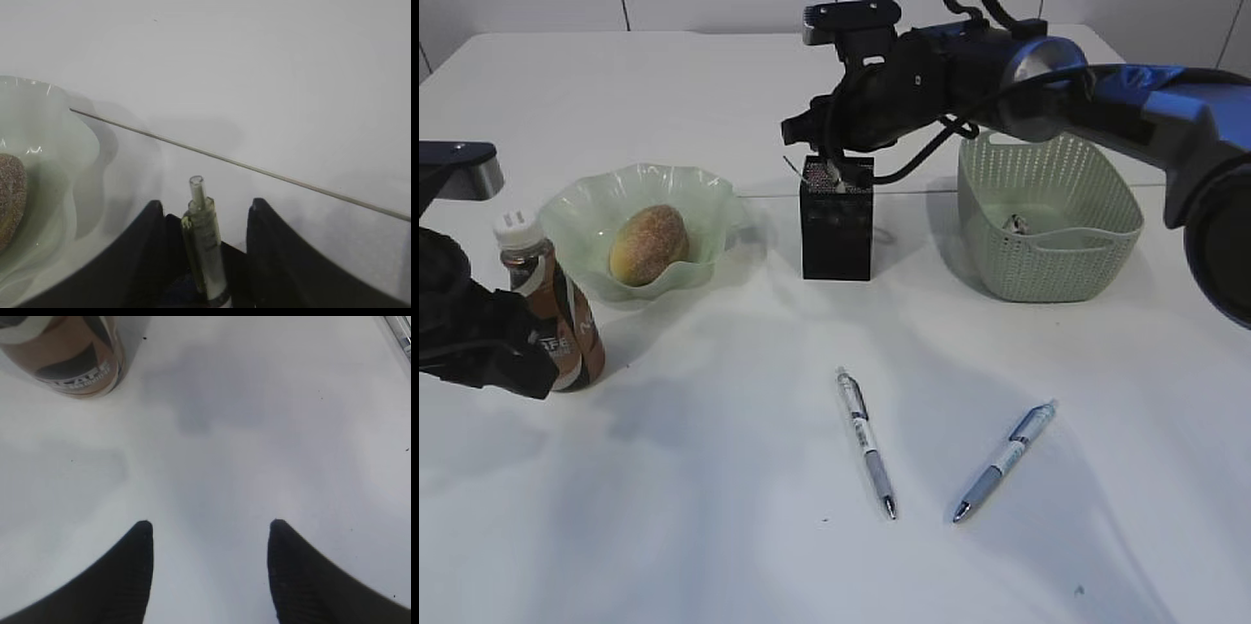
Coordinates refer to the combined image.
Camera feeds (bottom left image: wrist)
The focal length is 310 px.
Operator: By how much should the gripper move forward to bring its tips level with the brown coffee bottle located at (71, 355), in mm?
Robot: 53 millimetres
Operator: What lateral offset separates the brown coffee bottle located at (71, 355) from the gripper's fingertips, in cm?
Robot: left 6 centimetres
